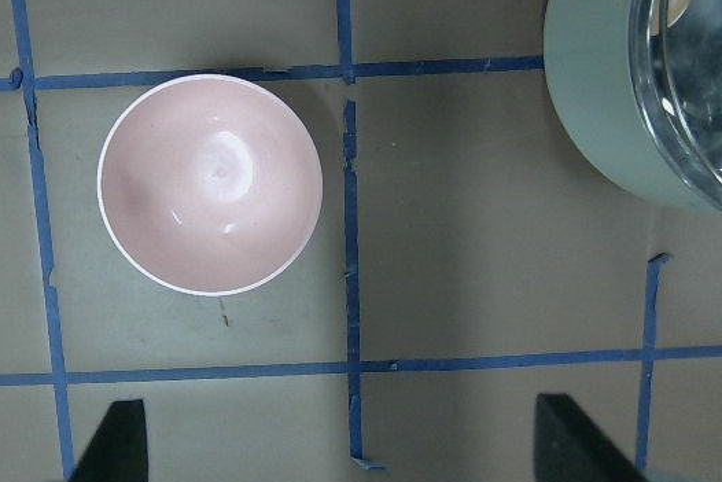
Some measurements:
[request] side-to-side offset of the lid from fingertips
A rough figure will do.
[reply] 257 mm to the right.
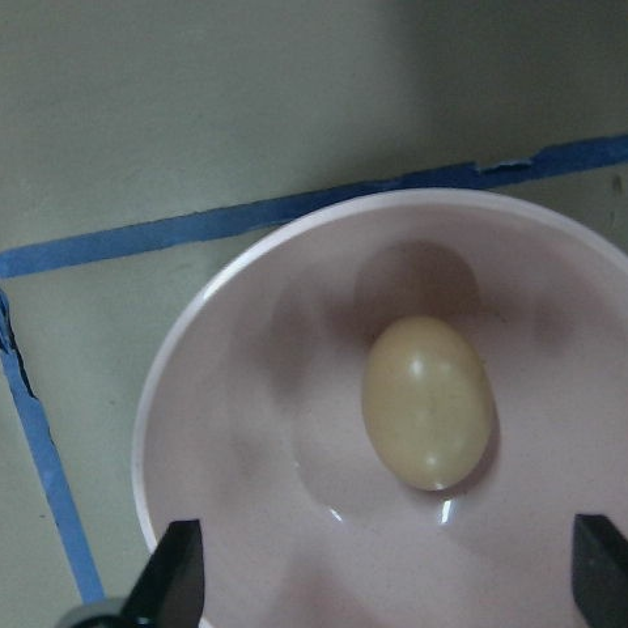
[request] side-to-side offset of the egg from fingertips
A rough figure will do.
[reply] 15 mm to the right.
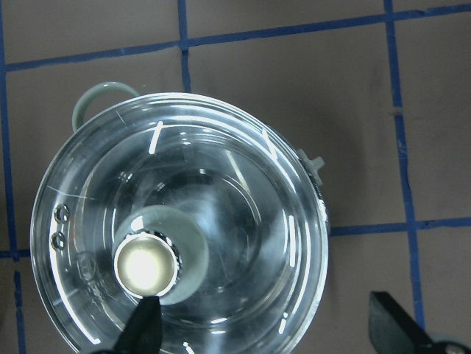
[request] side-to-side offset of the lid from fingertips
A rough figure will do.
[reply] 77 mm to the left.
